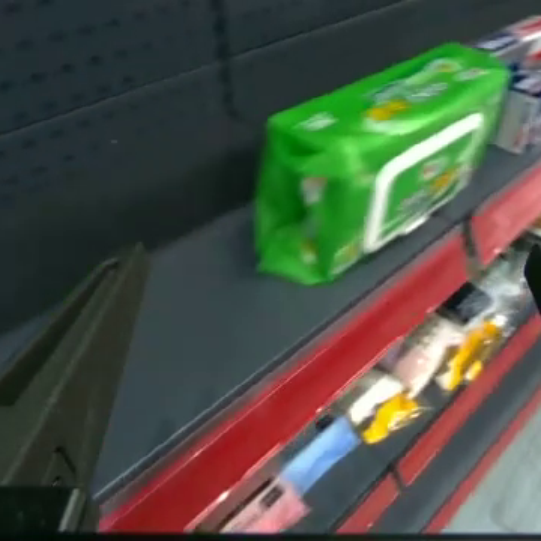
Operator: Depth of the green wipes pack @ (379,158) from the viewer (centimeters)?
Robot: 28.3 cm.
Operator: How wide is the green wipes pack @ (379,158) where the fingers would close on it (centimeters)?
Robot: 10.7 cm.
